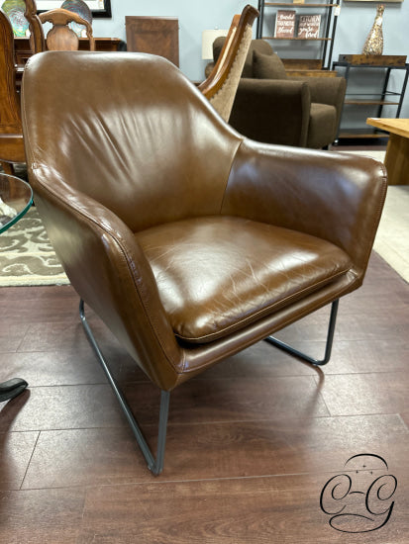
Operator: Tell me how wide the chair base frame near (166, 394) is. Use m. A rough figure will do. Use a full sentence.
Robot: The width of the chair base frame near (166, 394) is 0.53 meters.
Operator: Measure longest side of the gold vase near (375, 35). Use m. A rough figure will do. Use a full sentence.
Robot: The longest visible dimension of the gold vase near (375, 35) is 0.40 meters.
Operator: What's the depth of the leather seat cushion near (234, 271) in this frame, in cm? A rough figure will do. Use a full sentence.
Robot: The z-distance from the camera to the leather seat cushion near (234, 271) is 135 centimeters.
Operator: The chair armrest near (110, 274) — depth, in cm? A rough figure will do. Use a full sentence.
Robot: In this image, the depth of the chair armrest near (110, 274) is roughly 112 centimeters.
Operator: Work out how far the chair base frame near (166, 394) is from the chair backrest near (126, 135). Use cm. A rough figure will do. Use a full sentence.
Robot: The distance separating the chair base frame near (166, 394) and the chair backrest near (126, 135) is roughly 74 centimeters.
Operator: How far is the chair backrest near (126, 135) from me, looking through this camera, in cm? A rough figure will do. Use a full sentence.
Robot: Relative to the camera, the chair backrest near (126, 135) sits at a depth of 162 centimeters.
